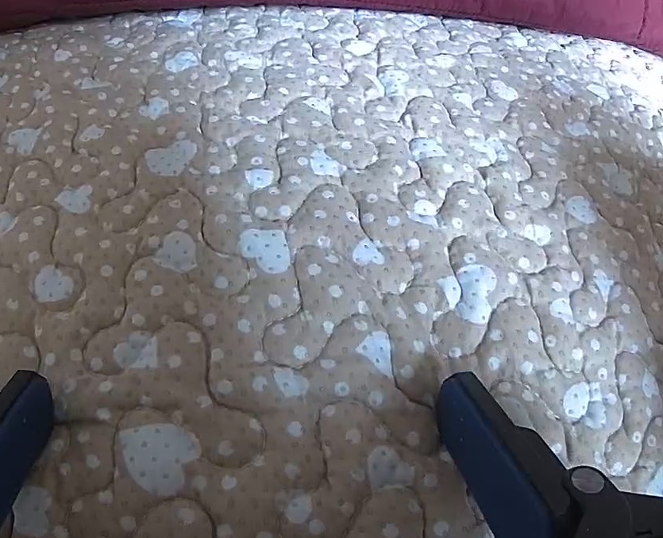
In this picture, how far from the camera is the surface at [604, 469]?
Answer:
about 0.111 meters
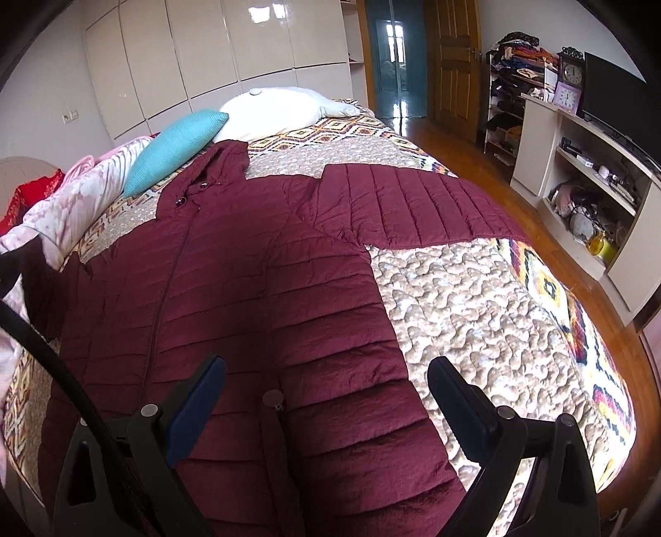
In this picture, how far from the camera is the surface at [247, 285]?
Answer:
about 0.252 meters
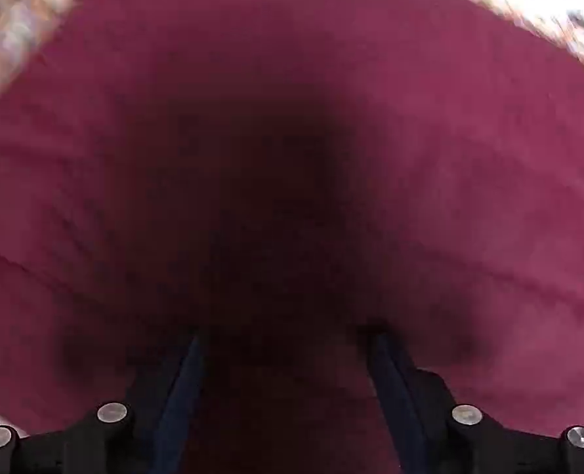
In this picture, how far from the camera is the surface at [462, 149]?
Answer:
about 0.136 meters
